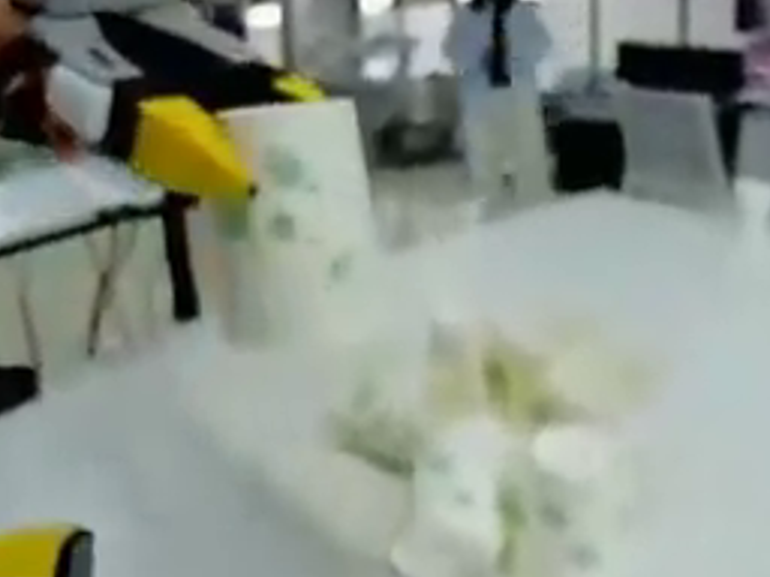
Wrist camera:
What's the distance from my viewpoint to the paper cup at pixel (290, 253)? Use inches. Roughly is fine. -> 8
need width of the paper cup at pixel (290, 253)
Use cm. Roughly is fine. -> 6
